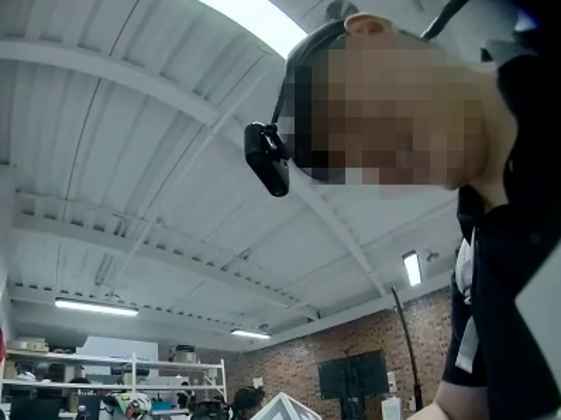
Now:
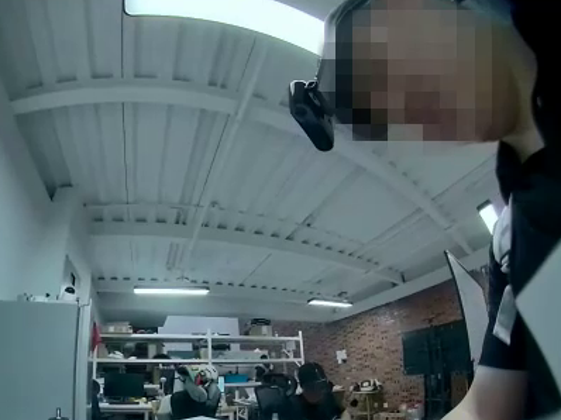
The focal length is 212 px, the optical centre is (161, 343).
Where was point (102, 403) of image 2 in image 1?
out of view
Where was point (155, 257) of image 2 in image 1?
[85, 268]
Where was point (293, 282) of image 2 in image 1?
[219, 312]
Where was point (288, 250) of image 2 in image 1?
[220, 280]
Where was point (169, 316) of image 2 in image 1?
[90, 336]
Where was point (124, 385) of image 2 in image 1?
[36, 413]
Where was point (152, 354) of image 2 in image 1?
[70, 377]
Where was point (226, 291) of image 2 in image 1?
[153, 315]
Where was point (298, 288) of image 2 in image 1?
[221, 318]
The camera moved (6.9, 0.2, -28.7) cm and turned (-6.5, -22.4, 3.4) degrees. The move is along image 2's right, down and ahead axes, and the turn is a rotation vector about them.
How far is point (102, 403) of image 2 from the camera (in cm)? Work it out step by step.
Match in image 1: out of view, so can't triangulate
Depth by eye ≈ 296.0 cm
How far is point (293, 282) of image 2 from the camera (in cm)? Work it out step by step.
Match in image 1: (219, 312)
Lens distortion: too large to triangulate
Depth by eye ≈ 365.7 cm
